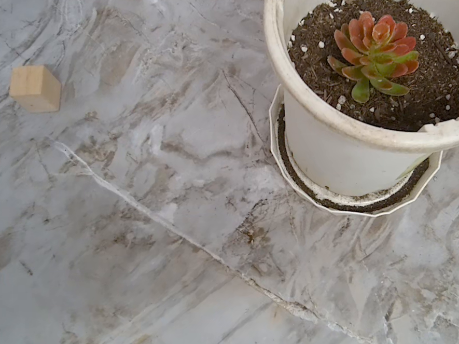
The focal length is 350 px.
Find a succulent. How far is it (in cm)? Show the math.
Location: (375, 45)
Opposite edges: (352, 19), (400, 95)
Span in pixels = sqrt((400 - 352)^2 + (95 - 19)^2) = 90 px
Real span ≈ 6.1 cm
Distance = focal length * real span / span in pixels = 350 * 6.1 / 90 = 23.7 cm
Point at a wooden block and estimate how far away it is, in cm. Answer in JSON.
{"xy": [37, 86], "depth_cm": 32.5}
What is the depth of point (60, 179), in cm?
33.1
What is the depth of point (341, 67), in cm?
25.5
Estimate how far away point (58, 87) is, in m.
0.350
